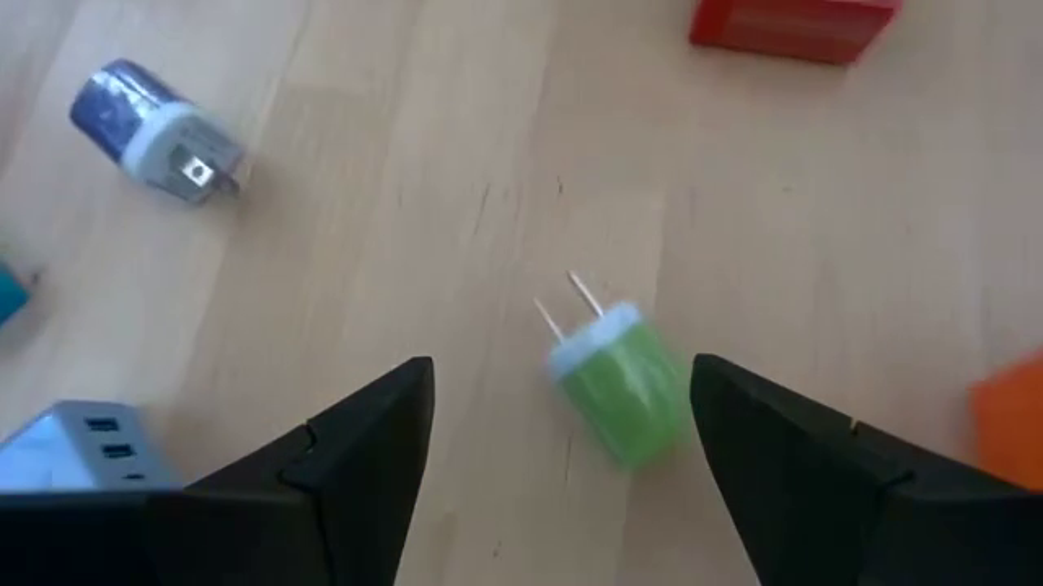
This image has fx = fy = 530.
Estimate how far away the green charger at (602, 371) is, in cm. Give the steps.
True span ≈ 2.7 cm
Edge pixels: (570, 397), (655, 332)
Span in the image = √((655 − 570)² + (397 − 332)²) = 107 px
Depth = focal length × true span ÷ span in the image = 530 × 2.7 ÷ 107 = 13.4 cm
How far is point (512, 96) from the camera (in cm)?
18.0
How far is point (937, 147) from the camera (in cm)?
16.3
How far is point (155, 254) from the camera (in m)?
0.176
